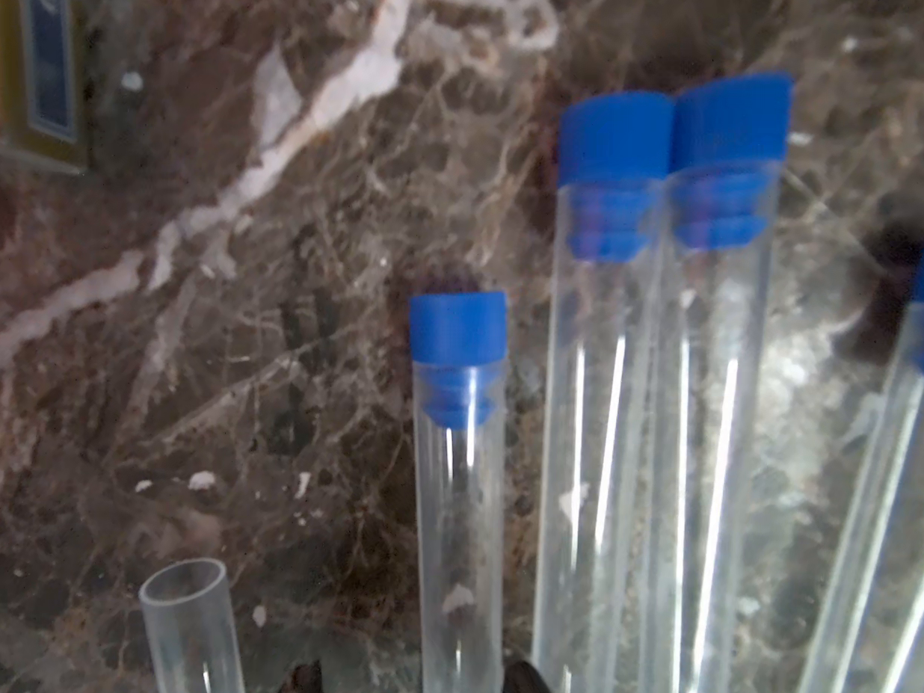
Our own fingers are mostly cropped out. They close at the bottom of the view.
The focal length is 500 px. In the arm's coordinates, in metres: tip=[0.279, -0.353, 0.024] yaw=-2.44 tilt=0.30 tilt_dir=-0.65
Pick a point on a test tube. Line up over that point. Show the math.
Test tube: at (460, 525)
Where the gripper would land: (409, 656)
Offset right in the picture ≈ 0.010 m
Offset up in the picture ≈ 0.027 m
Picture right, in the arm's axes = (cos(yaw), sin(yaw)) = (cos(-2.44), sin(-2.44)) = (-0.764, -0.645)
Picture up, in the arm's axes = (-sin(yaw), cos(yaw)) = (0.645, -0.764)
Move = offset right × picture right + offset up × picture up = 0.010 × (-0.764, -0.645) + 0.027 × (0.645, -0.764) = (0.010, -0.027) m
Target = tip + move = (0.279, -0.353) + (0.010, -0.027) = (0.289, -0.380) m
Distance to move = √(0.010² + (-0.027)²) = 0.029 m
Lined up to begin with (within 0.02 m)? 0.029 ≥ 0.02, so no
